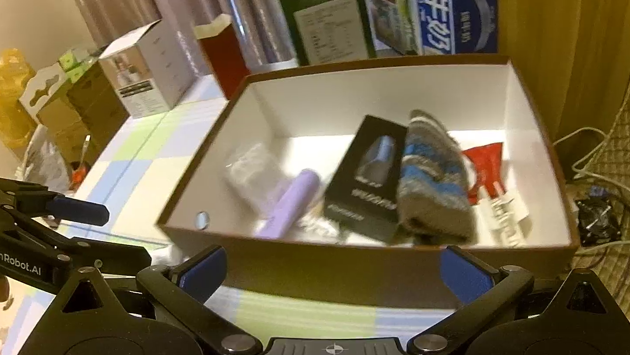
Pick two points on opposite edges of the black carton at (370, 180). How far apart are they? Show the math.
Actual size ≈ 13.3 cm
Endpoints: (353, 231), (390, 121)
Size in pixels = √((390 − 353)² + (231 − 121)²) = 116 px
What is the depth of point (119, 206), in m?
0.489
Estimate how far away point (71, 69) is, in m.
1.142
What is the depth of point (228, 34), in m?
0.550
